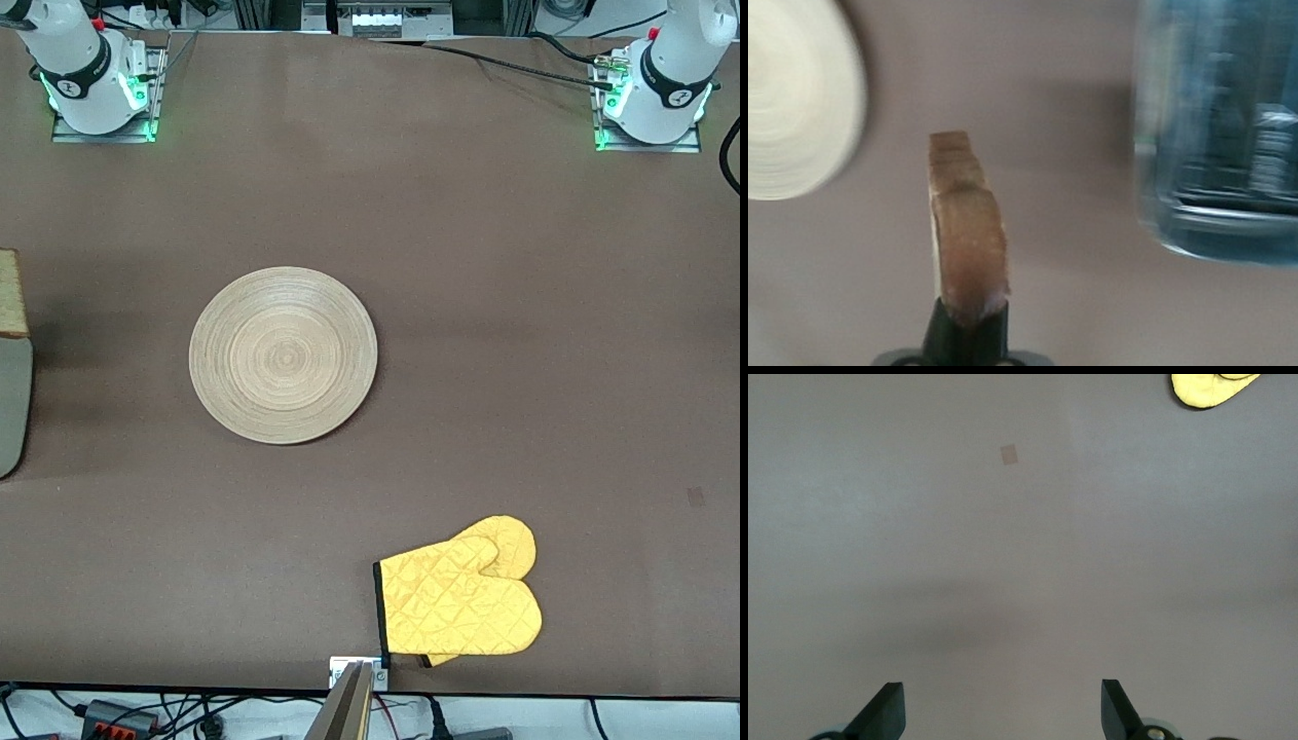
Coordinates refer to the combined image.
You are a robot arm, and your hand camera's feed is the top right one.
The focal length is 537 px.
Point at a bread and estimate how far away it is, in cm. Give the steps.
Pixel: (968, 242)
Opposite edges: (933, 231), (1004, 226)
Apparent size = √((1004 - 933)² + (231 - 226)²) = 71 px
Real size ≈ 2.0 cm
Distance = focal length · real size / apparent size = 537 · 2.0 / 71 = 15.1 cm
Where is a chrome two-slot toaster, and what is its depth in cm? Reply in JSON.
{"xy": [1290, 51], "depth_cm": 29.9}
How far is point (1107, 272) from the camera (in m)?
0.586
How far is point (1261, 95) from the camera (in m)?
0.310
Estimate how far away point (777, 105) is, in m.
0.589
